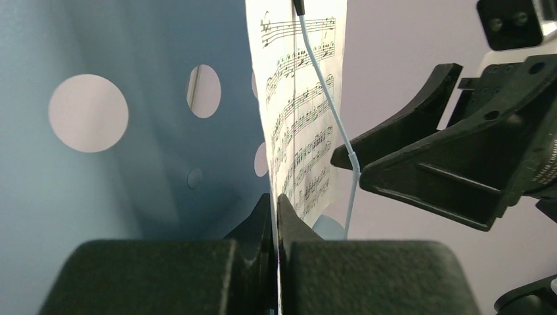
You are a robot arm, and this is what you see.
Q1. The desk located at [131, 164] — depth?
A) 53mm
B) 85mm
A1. B

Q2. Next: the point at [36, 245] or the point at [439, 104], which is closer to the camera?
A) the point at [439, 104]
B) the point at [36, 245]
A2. B

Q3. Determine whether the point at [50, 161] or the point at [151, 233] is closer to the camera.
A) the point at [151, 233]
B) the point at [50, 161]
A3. B

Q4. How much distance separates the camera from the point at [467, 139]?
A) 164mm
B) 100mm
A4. A

